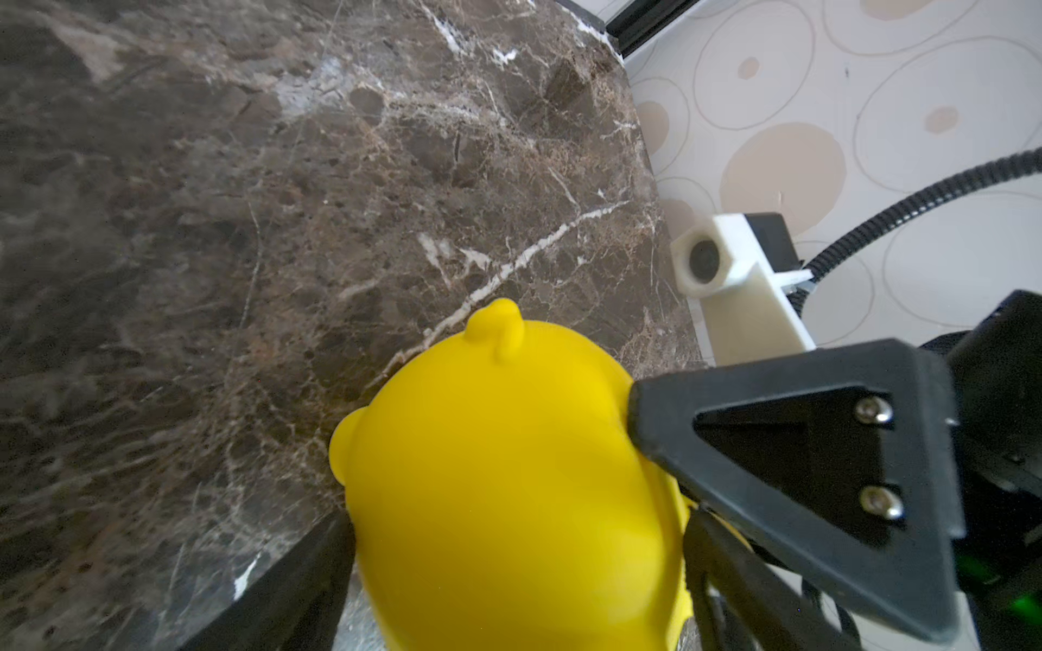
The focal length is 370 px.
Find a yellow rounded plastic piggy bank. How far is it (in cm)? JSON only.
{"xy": [519, 521], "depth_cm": 8.0}
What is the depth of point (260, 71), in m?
0.139
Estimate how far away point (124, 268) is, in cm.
10.5
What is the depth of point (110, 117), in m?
0.108
